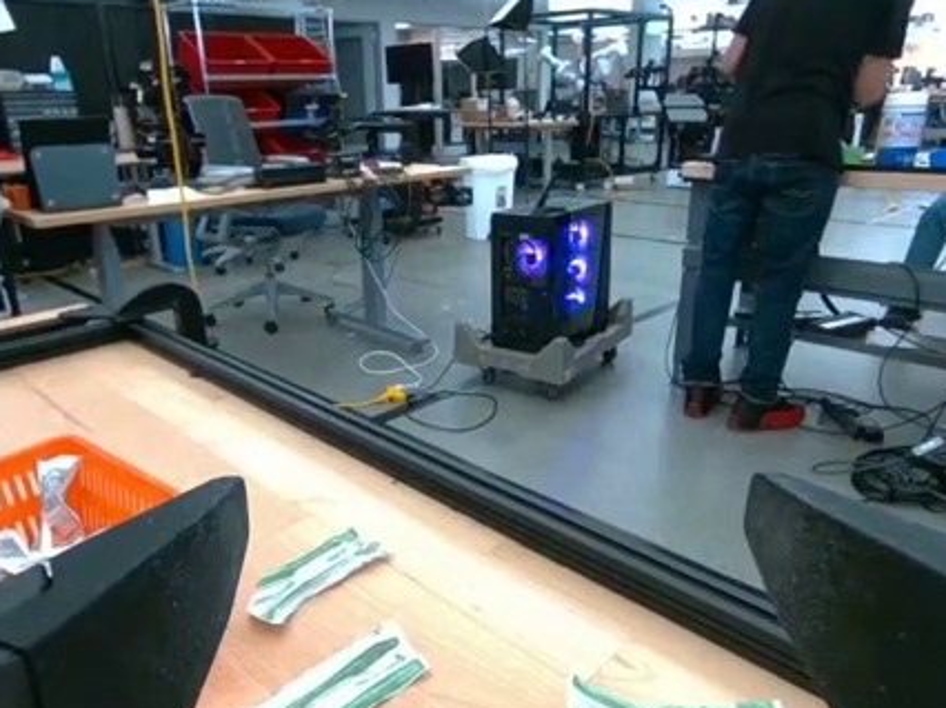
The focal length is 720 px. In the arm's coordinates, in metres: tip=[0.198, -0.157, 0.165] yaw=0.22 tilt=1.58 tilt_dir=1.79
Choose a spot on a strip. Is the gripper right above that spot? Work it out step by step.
Strip: at (374, 666)
Where the gripper would land: below the image
Offset right in the image ≈ -0.040 m
Offset up in the image ≈ 0.167 m
Image right, in the arm's axes = (cos(yaw), sin(yaw)) = (cos(0.22), sin(0.22)) = (0.976, 0.218)
Image up, in the arm's axes = (-sin(yaw), cos(yaw)) = (-0.218, 0.976)
Move = offset right * image right + offset up * image up = -0.040 * (0.976, 0.218) + 0.167 * (-0.218, 0.976) = (-0.075, 0.154) m
Goal = tip + move = (0.198, -0.157) + (-0.075, 0.154) = (0.123, -0.003) m
Length of the move = sqrt((-0.075)^2 + 0.154^2) = 0.171 m
Lined up (within 0.02 m)? 0.171 >= 0.02, so no
